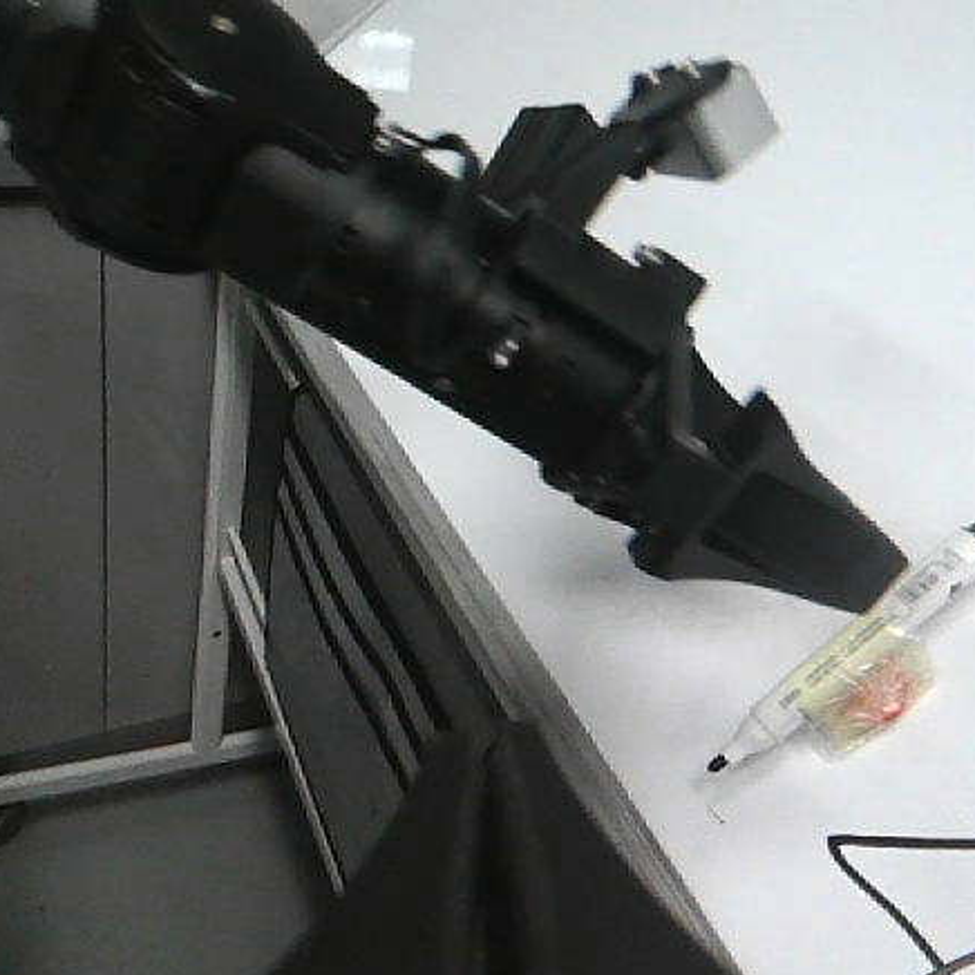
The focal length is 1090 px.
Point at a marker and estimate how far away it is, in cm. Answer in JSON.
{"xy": [850, 692], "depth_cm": 38.2}
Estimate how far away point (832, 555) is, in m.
0.309
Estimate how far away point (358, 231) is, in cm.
28.4
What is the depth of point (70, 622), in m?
1.206
